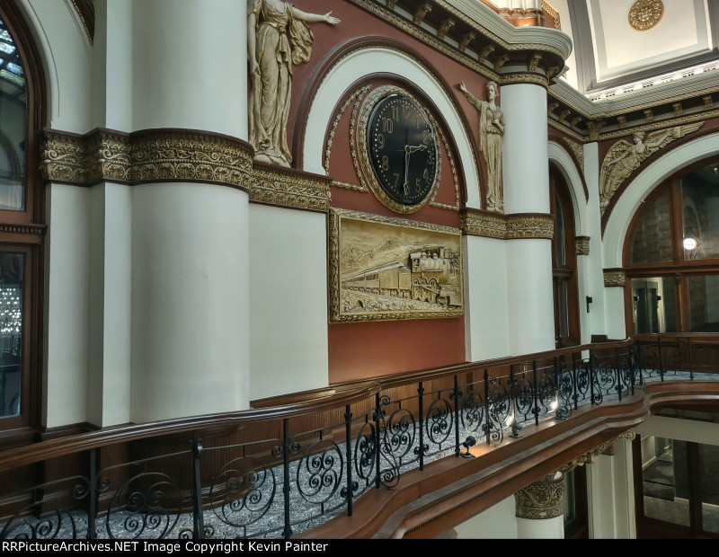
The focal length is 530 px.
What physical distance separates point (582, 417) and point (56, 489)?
5959 millimetres

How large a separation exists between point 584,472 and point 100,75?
11412mm

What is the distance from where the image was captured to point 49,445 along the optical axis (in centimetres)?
272

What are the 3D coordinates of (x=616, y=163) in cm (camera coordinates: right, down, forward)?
(573, -258, 1184)

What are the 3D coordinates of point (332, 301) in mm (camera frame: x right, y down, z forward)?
(-297, 256, 5926)

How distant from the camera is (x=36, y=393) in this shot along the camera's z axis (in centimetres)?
412

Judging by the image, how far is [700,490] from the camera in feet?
38.5

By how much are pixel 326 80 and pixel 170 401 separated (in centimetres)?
395

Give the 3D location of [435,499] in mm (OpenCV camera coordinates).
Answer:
(638, 1853, 4449)

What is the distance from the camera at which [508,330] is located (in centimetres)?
867

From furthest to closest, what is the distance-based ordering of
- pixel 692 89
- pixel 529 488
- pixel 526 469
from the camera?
pixel 692 89 → pixel 529 488 → pixel 526 469

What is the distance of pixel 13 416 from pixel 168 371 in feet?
3.96

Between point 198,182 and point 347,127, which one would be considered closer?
point 198,182

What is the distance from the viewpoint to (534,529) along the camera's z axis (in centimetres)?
766

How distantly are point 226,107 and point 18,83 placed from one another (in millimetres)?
1631

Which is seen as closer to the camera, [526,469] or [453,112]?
[526,469]

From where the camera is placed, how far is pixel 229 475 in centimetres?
430

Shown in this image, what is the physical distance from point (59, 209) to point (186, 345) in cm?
148

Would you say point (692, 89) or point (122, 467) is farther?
point (692, 89)

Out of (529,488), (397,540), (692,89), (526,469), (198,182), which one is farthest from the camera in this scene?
(692,89)

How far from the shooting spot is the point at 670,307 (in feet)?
37.8

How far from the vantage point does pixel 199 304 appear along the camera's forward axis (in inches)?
165

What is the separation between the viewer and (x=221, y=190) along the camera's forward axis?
14.3 feet
